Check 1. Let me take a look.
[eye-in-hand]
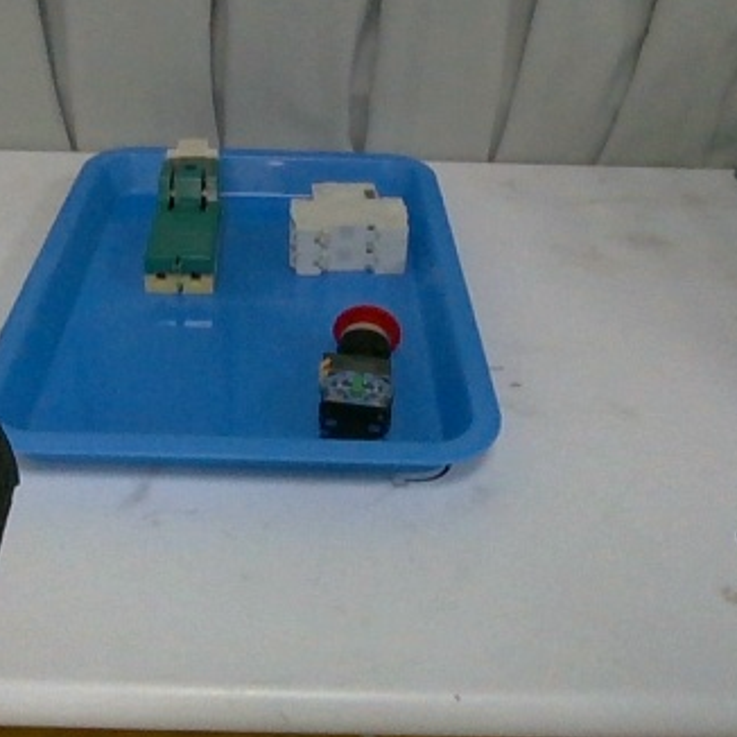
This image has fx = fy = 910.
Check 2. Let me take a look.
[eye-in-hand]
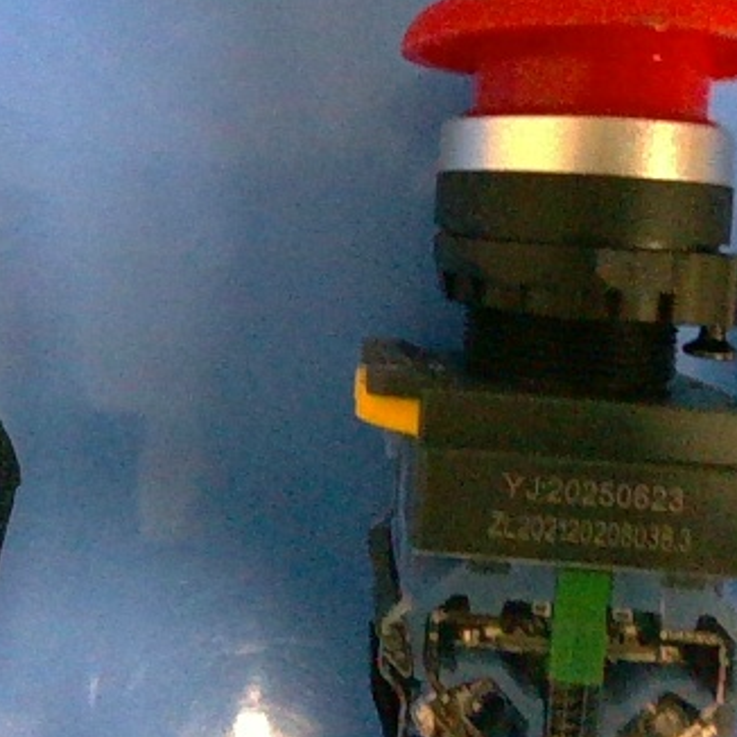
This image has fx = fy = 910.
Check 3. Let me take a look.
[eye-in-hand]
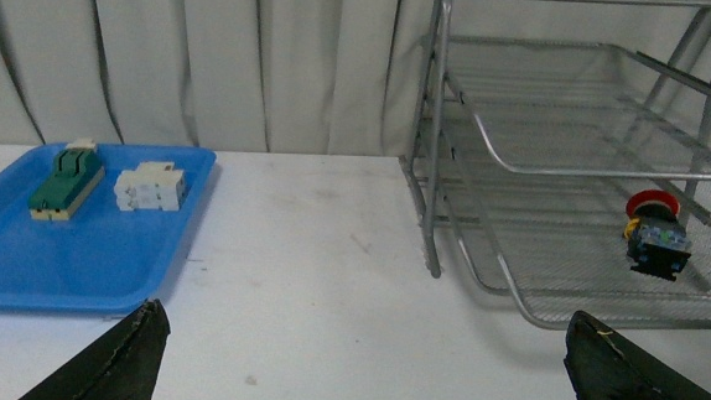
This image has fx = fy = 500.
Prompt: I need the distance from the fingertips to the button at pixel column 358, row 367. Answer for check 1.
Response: Close to 371 mm.

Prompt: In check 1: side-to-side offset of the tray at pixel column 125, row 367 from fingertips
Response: Approximately 98 mm left.

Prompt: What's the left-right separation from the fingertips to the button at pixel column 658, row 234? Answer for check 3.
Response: Estimate: 255 mm right.

